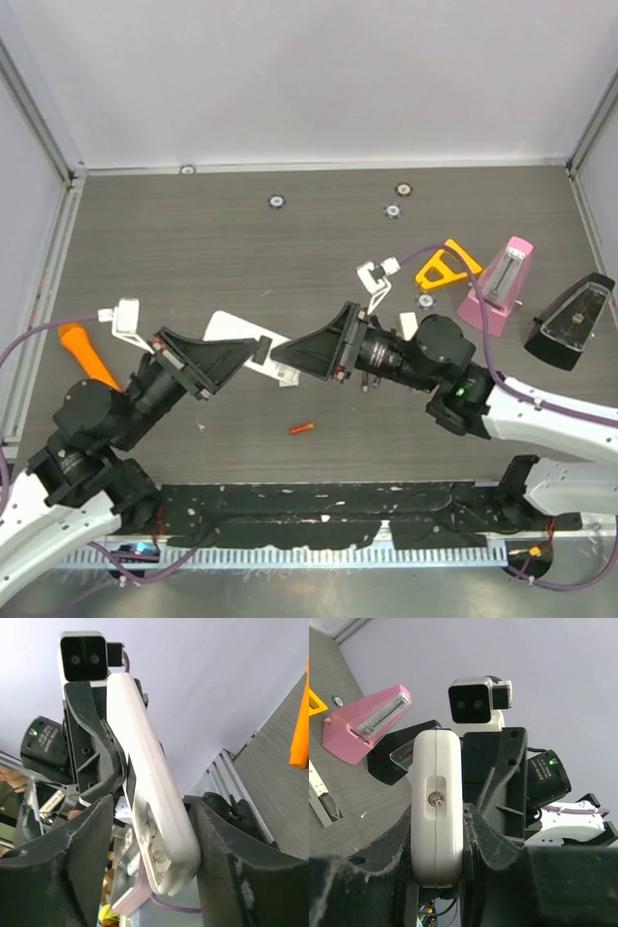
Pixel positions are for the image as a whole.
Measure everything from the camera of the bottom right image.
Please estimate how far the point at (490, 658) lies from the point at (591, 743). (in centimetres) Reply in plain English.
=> In the real scene, the point at (490, 658) and the point at (591, 743) are separated by 37.4 centimetres, point to point.
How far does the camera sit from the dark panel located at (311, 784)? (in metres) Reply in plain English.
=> The depth of the dark panel located at (311, 784) is 0.455 metres.
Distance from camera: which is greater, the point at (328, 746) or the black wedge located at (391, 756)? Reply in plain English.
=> Checking the point at (328, 746) against the black wedge located at (391, 756), the farther from the camera turns out to be the black wedge located at (391, 756).
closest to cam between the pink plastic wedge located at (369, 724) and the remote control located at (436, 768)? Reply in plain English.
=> Of the two, the pink plastic wedge located at (369, 724) and the remote control located at (436, 768), the one nearest the camera is the remote control.
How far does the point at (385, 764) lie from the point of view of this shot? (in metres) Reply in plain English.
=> Along the camera's viewing axis, the point at (385, 764) is 0.681 metres out.
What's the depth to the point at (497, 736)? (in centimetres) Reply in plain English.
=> Seen from the camera, the point at (497, 736) lies at a depth of 26.5 centimetres.
